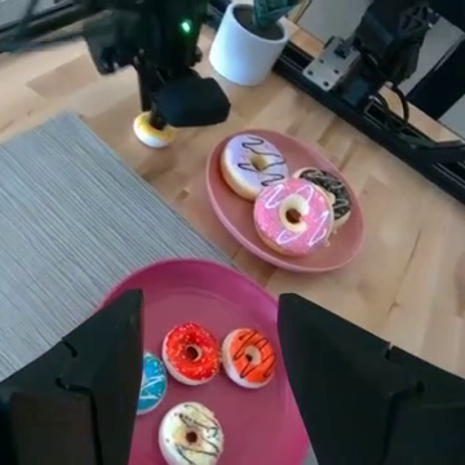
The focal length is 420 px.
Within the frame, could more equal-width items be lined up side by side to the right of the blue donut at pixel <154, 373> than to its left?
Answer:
yes
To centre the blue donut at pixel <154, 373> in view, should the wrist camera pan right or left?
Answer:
left
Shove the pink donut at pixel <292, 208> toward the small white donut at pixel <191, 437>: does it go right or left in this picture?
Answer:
left
